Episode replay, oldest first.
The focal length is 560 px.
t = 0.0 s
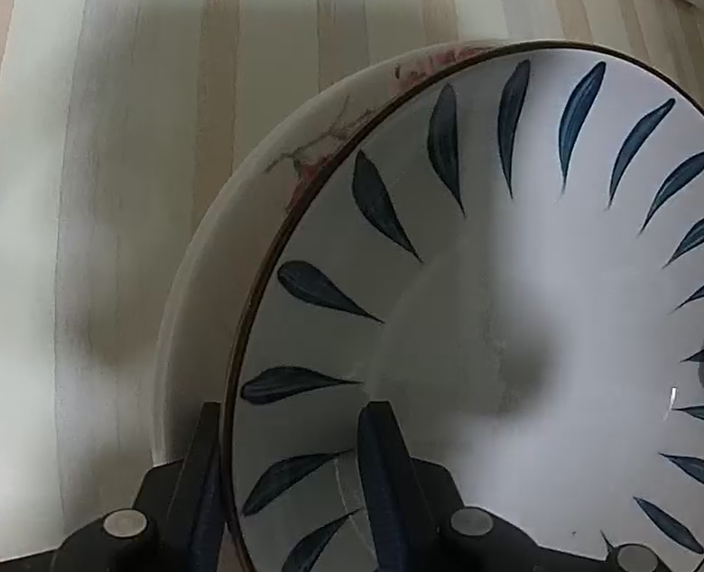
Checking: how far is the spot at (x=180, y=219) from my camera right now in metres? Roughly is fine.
0.16
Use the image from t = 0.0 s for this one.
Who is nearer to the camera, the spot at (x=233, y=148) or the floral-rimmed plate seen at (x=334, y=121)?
floral-rimmed plate seen at (x=334, y=121)
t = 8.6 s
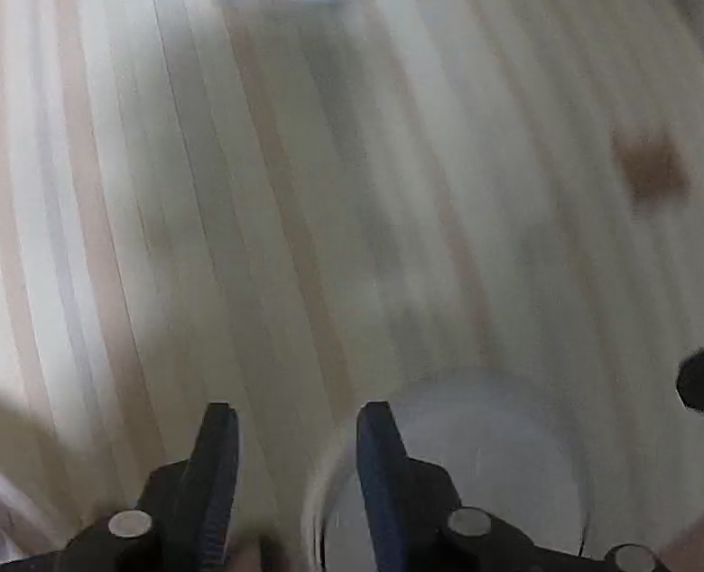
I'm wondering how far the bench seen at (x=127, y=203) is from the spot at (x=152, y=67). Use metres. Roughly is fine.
0.08
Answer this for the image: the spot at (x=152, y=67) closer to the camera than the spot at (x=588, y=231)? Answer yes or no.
Yes.
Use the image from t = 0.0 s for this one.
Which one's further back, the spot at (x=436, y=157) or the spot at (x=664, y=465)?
spot at (x=664, y=465)
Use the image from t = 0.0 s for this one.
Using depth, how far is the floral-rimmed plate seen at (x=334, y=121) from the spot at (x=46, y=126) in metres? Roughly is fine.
0.09
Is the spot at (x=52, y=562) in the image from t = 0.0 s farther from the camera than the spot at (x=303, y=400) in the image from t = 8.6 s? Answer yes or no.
No.
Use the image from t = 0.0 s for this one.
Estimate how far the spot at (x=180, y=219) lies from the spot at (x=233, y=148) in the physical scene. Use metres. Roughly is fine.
0.03
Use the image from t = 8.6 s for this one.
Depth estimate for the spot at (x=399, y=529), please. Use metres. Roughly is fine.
0.08
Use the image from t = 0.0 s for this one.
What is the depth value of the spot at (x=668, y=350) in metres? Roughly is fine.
0.16
